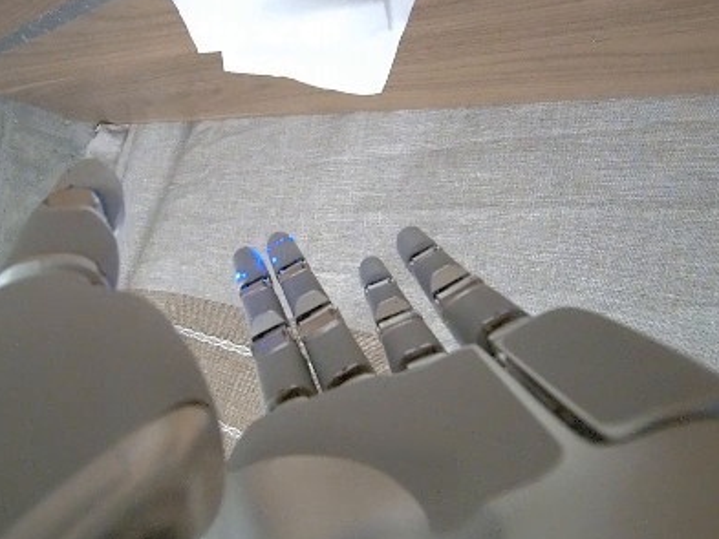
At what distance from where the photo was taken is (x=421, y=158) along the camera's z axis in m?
0.439

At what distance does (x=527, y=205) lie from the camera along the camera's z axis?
15.13 inches

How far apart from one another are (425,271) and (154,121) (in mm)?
699

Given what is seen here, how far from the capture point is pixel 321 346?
113 millimetres

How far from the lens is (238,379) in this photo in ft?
1.805

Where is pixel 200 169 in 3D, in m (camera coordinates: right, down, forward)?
(-0.252, -0.145, 0.611)

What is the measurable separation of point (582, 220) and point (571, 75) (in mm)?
104

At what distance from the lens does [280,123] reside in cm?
53.8

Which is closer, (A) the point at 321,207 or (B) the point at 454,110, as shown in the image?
(B) the point at 454,110

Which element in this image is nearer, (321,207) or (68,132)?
(321,207)

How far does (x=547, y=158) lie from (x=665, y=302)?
0.442ft

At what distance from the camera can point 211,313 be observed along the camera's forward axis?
583 millimetres

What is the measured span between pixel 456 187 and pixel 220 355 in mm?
384

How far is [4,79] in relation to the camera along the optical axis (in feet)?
1.809

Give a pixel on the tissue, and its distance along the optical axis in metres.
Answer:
(273,8), 0.260 metres

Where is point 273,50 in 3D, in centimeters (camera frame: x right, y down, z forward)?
(-7.2, -16.6, 33.0)

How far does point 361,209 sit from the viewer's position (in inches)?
18.51

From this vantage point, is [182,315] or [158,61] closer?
[158,61]
